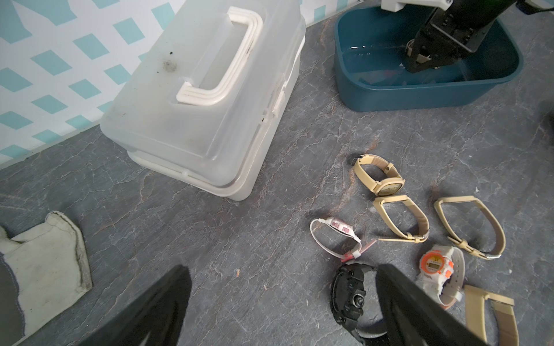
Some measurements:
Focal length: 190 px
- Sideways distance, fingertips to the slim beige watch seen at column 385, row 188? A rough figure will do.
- 0.14 m right.
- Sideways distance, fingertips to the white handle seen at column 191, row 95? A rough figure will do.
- 0.09 m left.
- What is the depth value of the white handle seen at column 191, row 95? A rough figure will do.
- About 0.19 m.
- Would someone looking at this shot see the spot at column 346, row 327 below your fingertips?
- Yes.
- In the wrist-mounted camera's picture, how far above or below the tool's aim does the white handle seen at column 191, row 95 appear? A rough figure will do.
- 0.06 m up.
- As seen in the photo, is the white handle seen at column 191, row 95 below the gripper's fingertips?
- No.
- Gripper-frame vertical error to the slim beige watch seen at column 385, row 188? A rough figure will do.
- 0.05 m down.
